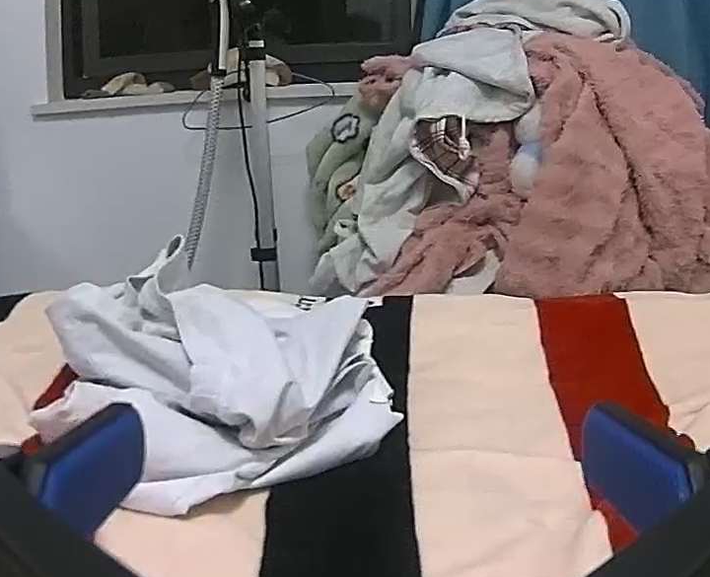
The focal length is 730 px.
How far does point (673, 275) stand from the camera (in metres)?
1.178

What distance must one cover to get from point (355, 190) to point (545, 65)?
45.3cm

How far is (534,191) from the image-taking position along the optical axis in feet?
3.785

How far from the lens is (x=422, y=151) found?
49.55 inches

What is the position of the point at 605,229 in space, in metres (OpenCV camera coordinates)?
(0.399, -0.091, 1.112)

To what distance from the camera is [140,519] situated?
0.382m

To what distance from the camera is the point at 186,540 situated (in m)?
0.367

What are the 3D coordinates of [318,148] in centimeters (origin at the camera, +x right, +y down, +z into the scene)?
(-8.1, -30.4, 156.6)

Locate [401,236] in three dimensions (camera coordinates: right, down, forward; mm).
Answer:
(84, -94, 1312)

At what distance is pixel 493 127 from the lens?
4.110 ft

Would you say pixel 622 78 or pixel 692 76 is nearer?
pixel 622 78

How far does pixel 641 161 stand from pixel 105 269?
1330mm

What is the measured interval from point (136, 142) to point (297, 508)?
1.538 metres

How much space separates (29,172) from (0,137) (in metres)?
0.129

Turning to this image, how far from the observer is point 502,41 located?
1.276 meters

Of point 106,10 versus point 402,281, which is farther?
point 106,10

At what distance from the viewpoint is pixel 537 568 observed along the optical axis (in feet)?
1.166

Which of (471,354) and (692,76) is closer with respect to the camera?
(471,354)

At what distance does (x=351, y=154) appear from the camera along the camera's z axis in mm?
1478

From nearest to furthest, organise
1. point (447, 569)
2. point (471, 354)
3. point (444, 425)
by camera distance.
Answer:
point (447, 569) < point (444, 425) < point (471, 354)

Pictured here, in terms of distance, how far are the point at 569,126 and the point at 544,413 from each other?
754 millimetres

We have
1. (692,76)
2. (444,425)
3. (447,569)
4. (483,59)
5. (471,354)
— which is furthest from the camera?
(692,76)

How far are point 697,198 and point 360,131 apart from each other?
672mm
